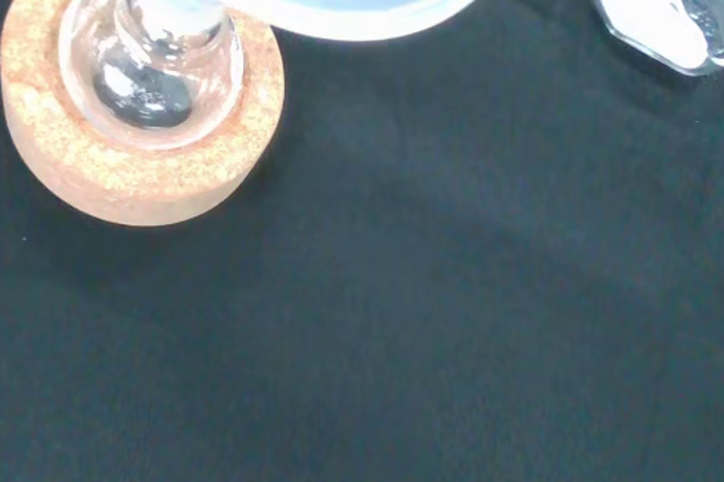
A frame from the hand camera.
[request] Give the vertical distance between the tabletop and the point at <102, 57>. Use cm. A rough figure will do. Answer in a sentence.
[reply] Its height is 4 centimeters.
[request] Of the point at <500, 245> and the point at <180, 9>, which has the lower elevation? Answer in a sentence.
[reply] It's the point at <500, 245>.
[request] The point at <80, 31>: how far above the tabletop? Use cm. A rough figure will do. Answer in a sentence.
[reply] Its height is 3 centimeters.
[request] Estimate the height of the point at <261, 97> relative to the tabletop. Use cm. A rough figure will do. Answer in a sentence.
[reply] It's 3 centimeters up.
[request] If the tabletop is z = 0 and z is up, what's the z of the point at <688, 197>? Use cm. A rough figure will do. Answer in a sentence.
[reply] It's 0 centimeters up.
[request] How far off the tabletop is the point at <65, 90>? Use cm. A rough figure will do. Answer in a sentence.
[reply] Its height is 3 centimeters.
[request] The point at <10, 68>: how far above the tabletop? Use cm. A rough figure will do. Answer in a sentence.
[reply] It's 3 centimeters up.
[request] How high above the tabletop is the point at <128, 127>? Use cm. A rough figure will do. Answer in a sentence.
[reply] It's 3 centimeters up.
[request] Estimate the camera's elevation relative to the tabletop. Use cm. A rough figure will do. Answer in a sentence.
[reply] The camera is at 27 centimeters.
